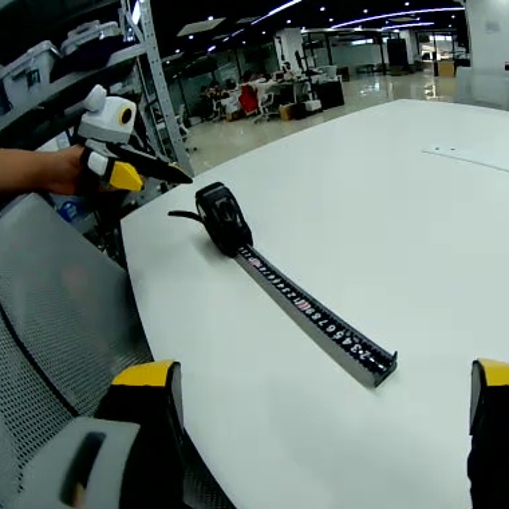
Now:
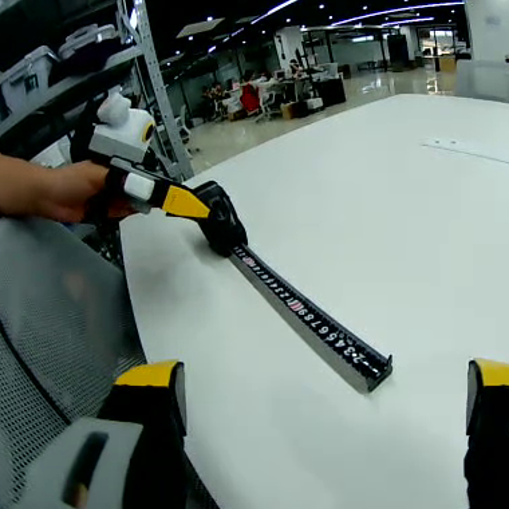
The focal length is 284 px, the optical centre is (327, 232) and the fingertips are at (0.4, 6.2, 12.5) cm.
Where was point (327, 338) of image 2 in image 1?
[334, 336]
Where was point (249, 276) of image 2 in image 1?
[256, 276]
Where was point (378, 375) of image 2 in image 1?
[384, 371]
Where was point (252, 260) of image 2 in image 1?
[258, 261]
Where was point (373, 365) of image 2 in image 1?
[378, 361]
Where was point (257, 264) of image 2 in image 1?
[264, 265]
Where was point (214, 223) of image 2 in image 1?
[221, 223]
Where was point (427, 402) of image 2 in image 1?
[432, 399]
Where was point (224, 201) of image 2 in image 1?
[231, 203]
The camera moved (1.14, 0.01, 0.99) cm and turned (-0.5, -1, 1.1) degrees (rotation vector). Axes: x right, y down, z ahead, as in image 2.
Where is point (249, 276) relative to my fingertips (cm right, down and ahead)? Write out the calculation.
Match in image 1: (256, 276)
Lens distortion: small
Without the rotation = (256, 276) rotated by (0.5, 1, -1.1) degrees = (262, 275)
Parallax in x = 262 - 249 = 13 px
Pixels from centre = 262 - 327 = -65 px
Depth = (focal length * move right - pixels from centre * move ahead) / parallax = (284 * 1.14 - (-65) * 0.99) / 13 = (323.76 - (-64.35)) / 13 = 388.11 / 13 = 29.9 cm
Right of the camera ~ -8.4 cm
Down from the camera ~ 4.8 cm
From the fingertips = (right, down, depth) - fingertips = (-8.4, 4.8, 29.9) - (0.4, 6.2, 12.5) = (-8.8, -1.4, 17.4) cm
Would closing now pinch that exact spot? no
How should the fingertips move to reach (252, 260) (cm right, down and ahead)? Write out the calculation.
Match in image 1: (258, 261)
Lens distortion: small
Without the rotation = (258, 261) rotated by (0.5, 1, -1.1) degrees = (264, 260)
Parallax in x = 264 - 252 = 12 px
Pixels from centre = 264 - 327 = -63 px
Depth = (focal length * move right - pixels from centre * move ahead) / parallax = (284 * 1.14 - (-63) * 0.99) / 12 = (323.76 - (-62.37)) / 12 = 386.13 / 12 = 32.2 cm
Right of the camera ~ -8.7 cm
Down from the camera ~ 3.3 cm
From the fingertips = (right, down, depth) - fingertips = (-8.7, 3.3, 32.2) - (0.4, 6.2, 12.5) = (-9.1, -2.9, 19.7) cm
Would closing now pinch that exact spot? no
